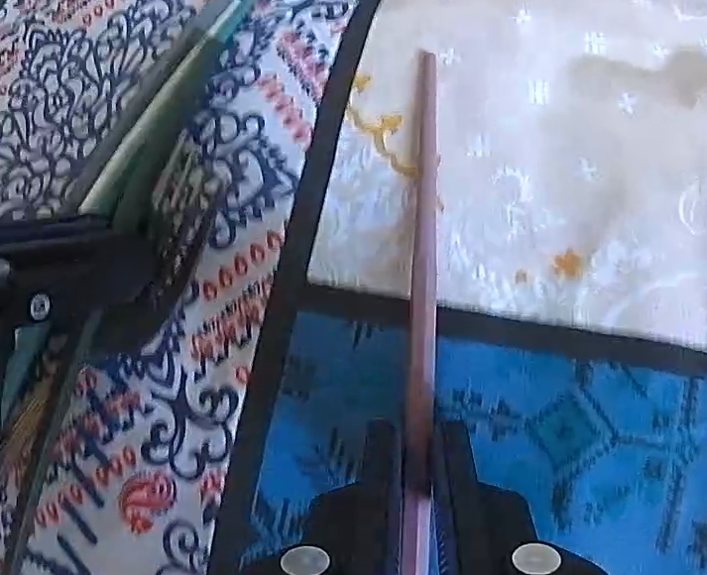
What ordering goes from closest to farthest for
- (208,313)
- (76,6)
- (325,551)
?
(325,551) → (208,313) → (76,6)

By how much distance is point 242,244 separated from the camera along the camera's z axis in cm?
14.9

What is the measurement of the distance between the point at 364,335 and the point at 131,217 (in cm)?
7.2

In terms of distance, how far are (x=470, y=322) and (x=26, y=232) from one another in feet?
0.338

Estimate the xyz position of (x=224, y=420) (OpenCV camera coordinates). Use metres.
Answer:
(-0.030, 0.031, 0.138)

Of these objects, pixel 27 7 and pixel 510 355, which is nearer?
pixel 510 355

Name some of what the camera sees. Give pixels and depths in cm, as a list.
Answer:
- reddish-brown chopstick [423,232]: 13.8 cm
- patterned tablecloth [622,34]: 14.2 cm

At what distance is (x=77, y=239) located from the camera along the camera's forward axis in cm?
12.9

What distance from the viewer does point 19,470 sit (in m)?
0.147

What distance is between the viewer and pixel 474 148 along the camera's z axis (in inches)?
5.59

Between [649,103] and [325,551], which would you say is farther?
[649,103]

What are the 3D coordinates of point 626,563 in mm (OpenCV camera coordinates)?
(56, 58, 109)

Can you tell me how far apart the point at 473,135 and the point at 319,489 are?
0.090 m

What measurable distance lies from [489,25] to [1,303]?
135mm

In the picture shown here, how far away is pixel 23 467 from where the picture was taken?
0.483 feet

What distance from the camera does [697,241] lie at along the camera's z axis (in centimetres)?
12.4

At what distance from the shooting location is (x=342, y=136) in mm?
150

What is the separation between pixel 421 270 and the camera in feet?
0.441
